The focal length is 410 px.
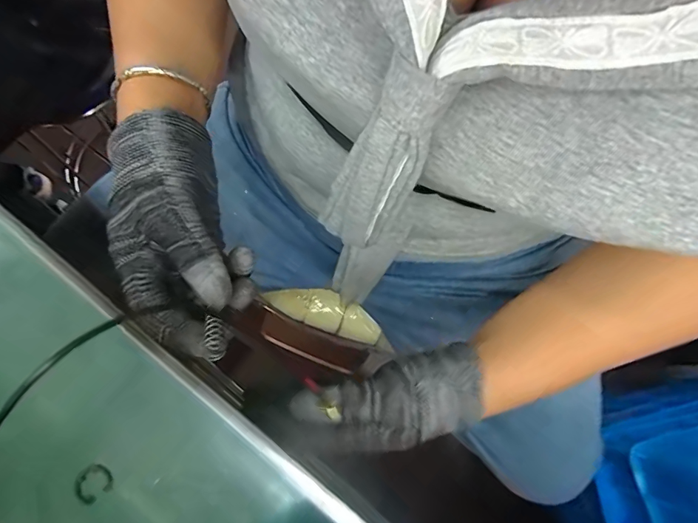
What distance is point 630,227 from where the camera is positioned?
0.16 metres

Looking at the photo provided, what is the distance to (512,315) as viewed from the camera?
30.9 centimetres

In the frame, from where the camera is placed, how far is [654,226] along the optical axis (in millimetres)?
162

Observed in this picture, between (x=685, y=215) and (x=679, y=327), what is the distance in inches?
6.85

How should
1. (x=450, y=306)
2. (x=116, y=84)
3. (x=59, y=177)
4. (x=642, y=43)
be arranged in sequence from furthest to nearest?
(x=59, y=177)
(x=450, y=306)
(x=116, y=84)
(x=642, y=43)

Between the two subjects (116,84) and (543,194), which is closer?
(543,194)

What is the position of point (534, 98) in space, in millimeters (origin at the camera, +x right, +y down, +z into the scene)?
(63, -57, 152)

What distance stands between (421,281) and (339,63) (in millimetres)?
291

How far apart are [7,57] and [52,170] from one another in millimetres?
515

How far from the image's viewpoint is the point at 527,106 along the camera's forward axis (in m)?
0.15

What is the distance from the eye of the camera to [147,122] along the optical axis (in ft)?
0.76

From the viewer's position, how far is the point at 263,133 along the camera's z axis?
32.5 centimetres

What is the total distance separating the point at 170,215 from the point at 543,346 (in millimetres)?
246

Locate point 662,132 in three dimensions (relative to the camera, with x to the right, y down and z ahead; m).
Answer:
(0.098, -0.041, 0.143)

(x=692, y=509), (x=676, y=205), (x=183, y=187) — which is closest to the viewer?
(x=676, y=205)

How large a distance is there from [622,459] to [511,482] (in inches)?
12.09

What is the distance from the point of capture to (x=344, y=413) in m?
0.26

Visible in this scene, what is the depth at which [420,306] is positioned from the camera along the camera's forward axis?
439 mm

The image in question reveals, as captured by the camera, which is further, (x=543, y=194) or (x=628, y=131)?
(x=543, y=194)

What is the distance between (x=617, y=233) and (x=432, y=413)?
15.2 centimetres

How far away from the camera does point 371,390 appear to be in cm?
26.4

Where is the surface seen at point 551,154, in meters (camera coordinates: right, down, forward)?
(0.072, -0.039, 0.158)

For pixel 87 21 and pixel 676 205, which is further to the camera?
pixel 87 21
